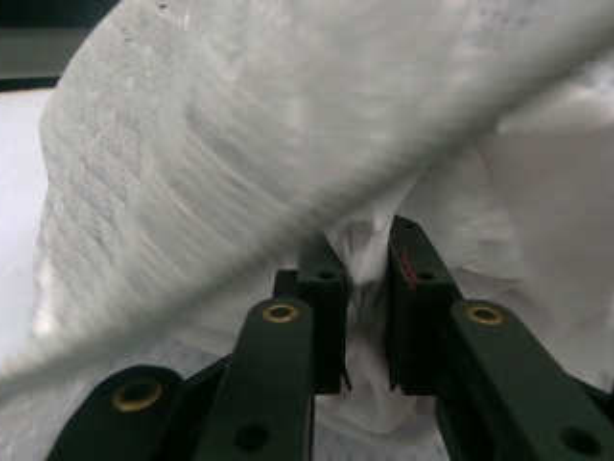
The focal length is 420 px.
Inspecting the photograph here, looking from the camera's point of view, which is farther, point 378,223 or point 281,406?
point 378,223

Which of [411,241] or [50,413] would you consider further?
[50,413]

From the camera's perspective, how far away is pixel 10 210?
0.706 feet

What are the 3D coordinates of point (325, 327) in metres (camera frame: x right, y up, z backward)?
(0.004, -0.019, -0.082)

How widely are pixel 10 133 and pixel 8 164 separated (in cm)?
4.1

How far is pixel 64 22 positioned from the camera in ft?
4.38

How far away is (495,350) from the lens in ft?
0.20

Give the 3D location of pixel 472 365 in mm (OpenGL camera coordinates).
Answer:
(25, -20, -61)

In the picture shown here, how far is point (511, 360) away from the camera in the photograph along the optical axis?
0.196 feet

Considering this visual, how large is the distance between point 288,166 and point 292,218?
11 mm

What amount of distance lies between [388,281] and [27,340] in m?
0.14

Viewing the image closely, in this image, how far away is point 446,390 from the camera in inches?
2.89

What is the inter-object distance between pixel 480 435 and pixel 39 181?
256 mm

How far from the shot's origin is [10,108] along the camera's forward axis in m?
0.30

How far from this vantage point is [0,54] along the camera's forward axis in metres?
1.28

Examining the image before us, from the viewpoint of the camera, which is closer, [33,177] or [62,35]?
[33,177]

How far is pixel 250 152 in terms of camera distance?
0.09m

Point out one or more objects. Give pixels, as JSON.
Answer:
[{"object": "smooth white cloth", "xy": [543, 181]}]
